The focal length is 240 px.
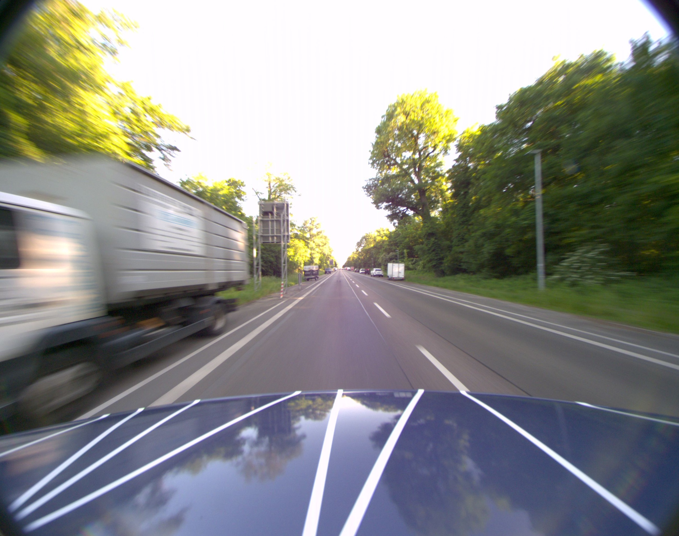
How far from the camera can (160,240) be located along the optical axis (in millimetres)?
4082

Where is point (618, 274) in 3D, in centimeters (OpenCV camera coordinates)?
(1453, 19, 1246)

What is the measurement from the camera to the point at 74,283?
9.07 ft

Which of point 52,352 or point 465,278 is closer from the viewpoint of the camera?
point 52,352

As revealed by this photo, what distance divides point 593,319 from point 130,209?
40.7ft

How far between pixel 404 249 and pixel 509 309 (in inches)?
1839

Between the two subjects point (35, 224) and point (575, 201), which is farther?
point (575, 201)

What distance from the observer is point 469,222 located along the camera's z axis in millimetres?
29191

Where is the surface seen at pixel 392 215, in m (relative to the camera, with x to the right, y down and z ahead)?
(7.31, -7.74, 33.62)

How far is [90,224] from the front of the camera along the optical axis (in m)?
3.28

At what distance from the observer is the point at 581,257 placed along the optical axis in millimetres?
13326

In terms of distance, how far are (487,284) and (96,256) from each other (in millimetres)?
22649

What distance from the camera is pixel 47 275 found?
8.25ft

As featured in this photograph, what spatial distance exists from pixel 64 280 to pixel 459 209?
109ft

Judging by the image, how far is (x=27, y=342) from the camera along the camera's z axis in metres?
2.28

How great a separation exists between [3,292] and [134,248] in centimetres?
156

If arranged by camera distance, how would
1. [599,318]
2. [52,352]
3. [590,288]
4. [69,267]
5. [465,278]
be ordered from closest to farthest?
1. [52,352]
2. [69,267]
3. [599,318]
4. [590,288]
5. [465,278]

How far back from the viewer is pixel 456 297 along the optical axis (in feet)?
45.3

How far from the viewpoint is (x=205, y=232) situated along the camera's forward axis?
17.9 ft

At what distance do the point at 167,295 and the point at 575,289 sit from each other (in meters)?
18.3

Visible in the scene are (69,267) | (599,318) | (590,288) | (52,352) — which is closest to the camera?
(52,352)

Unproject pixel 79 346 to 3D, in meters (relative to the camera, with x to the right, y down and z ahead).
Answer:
(-2.96, 0.86, 2.70)

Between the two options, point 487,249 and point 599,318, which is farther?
point 487,249
